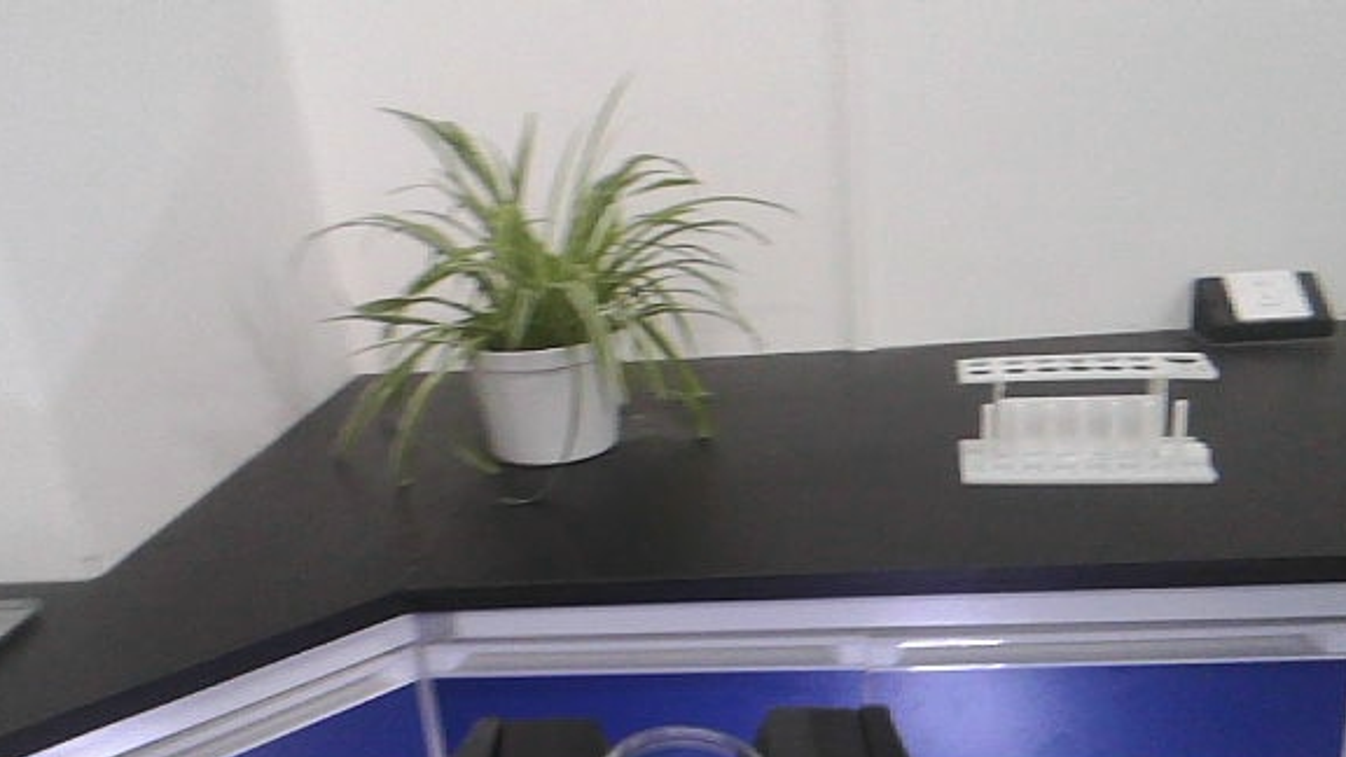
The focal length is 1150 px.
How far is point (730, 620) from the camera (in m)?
0.951
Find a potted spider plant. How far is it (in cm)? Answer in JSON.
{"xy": [564, 302], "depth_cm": 115.4}
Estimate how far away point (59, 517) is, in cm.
99.6
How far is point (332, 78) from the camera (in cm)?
150.4
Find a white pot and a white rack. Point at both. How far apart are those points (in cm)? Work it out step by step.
White pot: pixel (547, 403), depth ≈ 118.1 cm
White rack: pixel (1087, 438), depth ≈ 107.8 cm
Gap across the image ≈ 51.6 cm
Depth gap = 118.1 - 107.8 = 10.3 cm
Total distance = sqrt(gap across the image^2 + depth gap^2) = sqrt(51.6^2 + 10.3^2) = 52.6 cm
